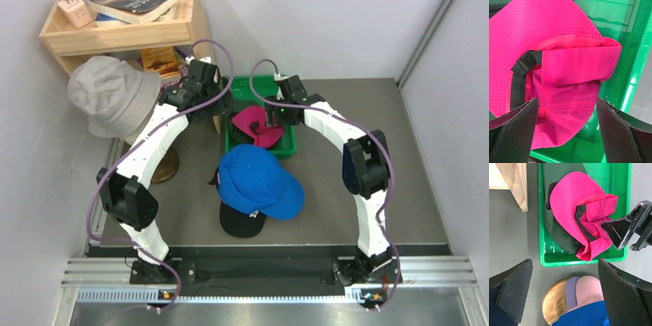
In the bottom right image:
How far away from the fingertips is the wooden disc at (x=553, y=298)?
approx 0.263 m
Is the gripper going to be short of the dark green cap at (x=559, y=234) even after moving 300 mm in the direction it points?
no
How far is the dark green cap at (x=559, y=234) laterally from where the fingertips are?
Probably 0.013 m to the left.
